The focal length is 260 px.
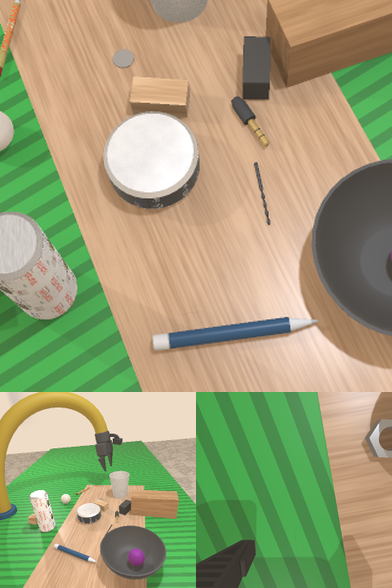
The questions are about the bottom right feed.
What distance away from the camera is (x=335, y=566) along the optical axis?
204 mm

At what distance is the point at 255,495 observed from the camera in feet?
0.650

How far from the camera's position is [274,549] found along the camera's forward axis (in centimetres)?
20.5

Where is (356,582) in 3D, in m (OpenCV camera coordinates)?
(0.050, 0.075, 0.205)

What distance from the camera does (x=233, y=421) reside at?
0.190m

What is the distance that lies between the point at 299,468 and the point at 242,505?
5.1cm

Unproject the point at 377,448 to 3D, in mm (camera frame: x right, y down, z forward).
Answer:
(57, -29, 173)

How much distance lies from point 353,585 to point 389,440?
0.387 feet

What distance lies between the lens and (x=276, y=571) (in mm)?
208

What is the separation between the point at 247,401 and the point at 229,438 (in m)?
0.030

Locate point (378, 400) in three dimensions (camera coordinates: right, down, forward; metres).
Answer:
(0.060, -0.065, 0.181)

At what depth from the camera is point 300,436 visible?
0.189 meters

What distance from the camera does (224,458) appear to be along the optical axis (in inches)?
7.67

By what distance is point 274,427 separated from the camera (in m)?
0.189

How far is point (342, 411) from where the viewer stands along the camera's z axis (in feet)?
0.602
